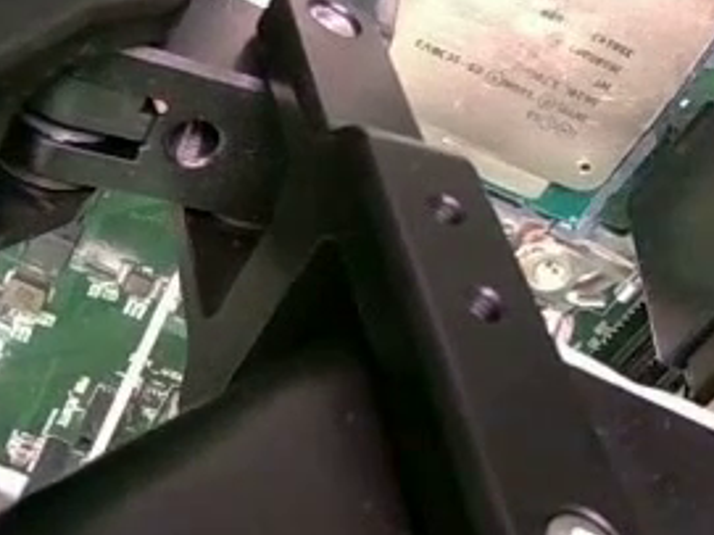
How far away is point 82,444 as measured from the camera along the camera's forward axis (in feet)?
0.714

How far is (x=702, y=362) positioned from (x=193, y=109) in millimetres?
68

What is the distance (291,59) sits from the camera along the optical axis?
10.8 cm

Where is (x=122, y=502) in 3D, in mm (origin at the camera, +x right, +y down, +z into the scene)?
(-13, 14, 64)

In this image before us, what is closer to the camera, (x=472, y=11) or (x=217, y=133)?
(x=217, y=133)

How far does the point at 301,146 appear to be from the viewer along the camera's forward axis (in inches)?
3.98

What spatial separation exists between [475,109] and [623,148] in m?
0.023

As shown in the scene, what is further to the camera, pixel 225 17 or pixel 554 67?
pixel 554 67

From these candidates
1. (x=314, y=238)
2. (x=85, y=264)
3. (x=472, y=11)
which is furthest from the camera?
(x=85, y=264)

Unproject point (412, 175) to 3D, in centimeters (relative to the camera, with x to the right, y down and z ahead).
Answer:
(0.5, -0.8, 8.9)

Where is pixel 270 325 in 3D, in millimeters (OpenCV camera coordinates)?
(-8, 5, 98)

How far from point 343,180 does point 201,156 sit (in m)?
0.025

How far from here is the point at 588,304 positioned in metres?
0.176

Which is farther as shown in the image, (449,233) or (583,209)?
(583,209)

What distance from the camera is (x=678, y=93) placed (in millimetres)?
146

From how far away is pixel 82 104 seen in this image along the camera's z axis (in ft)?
0.338

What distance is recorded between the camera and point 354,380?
79 millimetres

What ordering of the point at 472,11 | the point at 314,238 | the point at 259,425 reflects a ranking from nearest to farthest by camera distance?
the point at 259,425 < the point at 314,238 < the point at 472,11

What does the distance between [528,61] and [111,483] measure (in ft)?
0.311

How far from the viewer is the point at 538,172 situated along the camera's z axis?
154 millimetres

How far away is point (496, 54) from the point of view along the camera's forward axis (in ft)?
0.465

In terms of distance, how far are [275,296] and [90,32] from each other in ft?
0.096

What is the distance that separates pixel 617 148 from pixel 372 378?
83 millimetres
